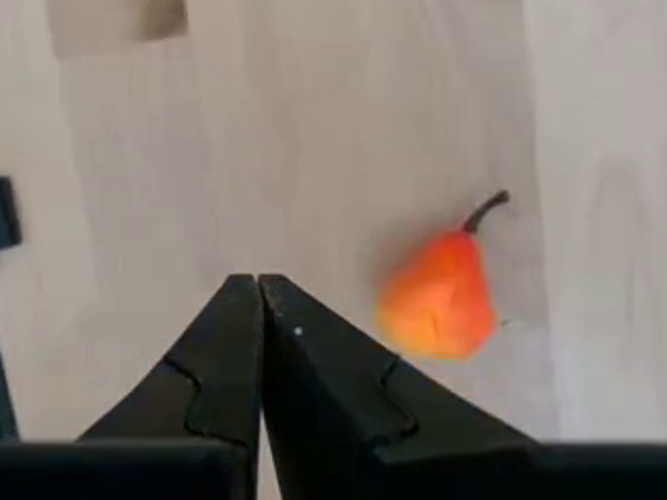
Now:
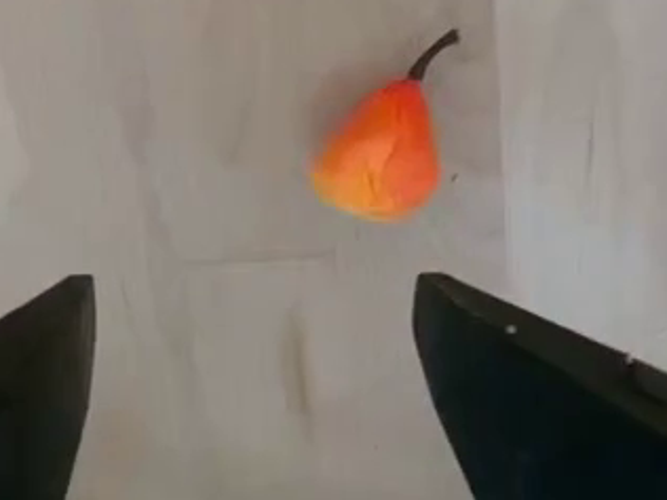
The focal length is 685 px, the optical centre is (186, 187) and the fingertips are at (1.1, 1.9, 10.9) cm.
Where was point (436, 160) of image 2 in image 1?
[490, 307]
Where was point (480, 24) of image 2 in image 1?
[525, 186]
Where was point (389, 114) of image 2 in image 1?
[448, 263]
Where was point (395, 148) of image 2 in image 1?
[455, 294]
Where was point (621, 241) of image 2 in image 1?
[665, 387]
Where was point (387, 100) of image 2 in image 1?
[446, 249]
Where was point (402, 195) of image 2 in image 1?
[461, 337]
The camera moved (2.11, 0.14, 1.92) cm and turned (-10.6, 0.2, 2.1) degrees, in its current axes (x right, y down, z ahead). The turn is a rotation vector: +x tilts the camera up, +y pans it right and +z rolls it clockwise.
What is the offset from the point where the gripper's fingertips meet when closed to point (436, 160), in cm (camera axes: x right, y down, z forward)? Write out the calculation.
Same point in image 1: (490, 307)
Lens distortion: small
Without the rotation = (490, 307) rotated by (10.6, -0.2, -2.1) degrees = (485, 168)
Parallax in x = 485 - 436 = 49 px
Pixels from centre = 485 - 186 = 299 px
Depth = (focal length · move right - pixels from centre · move ahead) / parallax = (685 · 2.11 - 299 · 1.92) / 49 = (1445.35 - 574.08) / 49 = 871.27 / 49 = 17.8 cm
Right of the camera = (x - centre x) · depth / focal length = (436 - 186) · 17.8 / 685 = 6.5 cm
Down from the camera = (y - centre y) · depth / focal length = (160 - 187) · 17.8 / 685 = -0.7 cm
From the fingertips = (right, down, depth) - fingertips = (6.5, -0.7, 17.8) - (1.1, 1.9, 10.9) = (5.4, -2.6, 6.9) cm
Would closing now pinch that exact spot? no
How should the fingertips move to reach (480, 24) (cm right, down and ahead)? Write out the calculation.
Same point in image 1: (525, 186)
Lens distortion: small
Without the rotation = (525, 186) rotated by (10.6, -0.2, -2.1) degrees = (526, 45)
Parallax in x = 526 - 480 = 46 px
Pixels from centre = 526 - 186 = 340 px
Depth = (focal length · move right - pixels from centre · move ahead) / parallax = (685 · 2.11 - 340 · 1.92) / 46 = (1445.35 - 652.8) / 46 = 792.55 / 46 = 17.2 cm
Right of the camera = (x - centre x) · depth / focal length = (480 - 186) · 17.2 / 685 = 7.4 cm
Down from the camera = (y - centre y) · depth / focal length = (24 - 187) · 17.2 / 685 = -4.1 cm
From the fingertips = (right, down, depth) - fingertips = (7.4, -4.1, 17.2) - (1.1, 1.9, 10.9) = (6.3, -6.0, 6.3) cm
Would closing now pinch that exact spot? no
